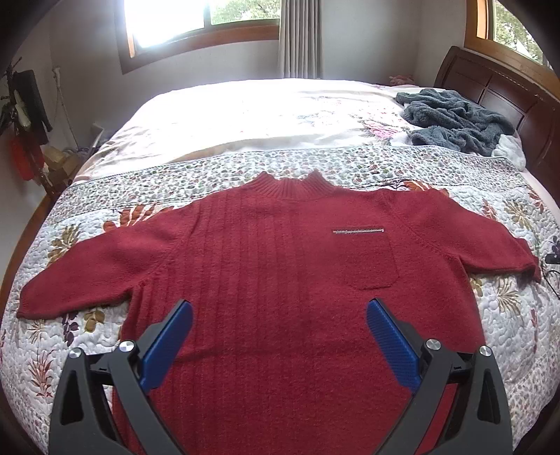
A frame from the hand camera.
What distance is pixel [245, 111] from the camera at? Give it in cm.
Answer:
70.9 centimeters, roughly.
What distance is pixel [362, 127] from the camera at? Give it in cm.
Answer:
57.0 centimeters, roughly.
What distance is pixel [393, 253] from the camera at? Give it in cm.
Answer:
28.3 centimeters, roughly.
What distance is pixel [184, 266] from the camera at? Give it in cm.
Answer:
27.6 centimeters, roughly.
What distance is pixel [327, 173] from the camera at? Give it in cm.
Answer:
43.9 centimeters, roughly.
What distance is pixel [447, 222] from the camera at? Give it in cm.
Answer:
29.1 centimeters, roughly.
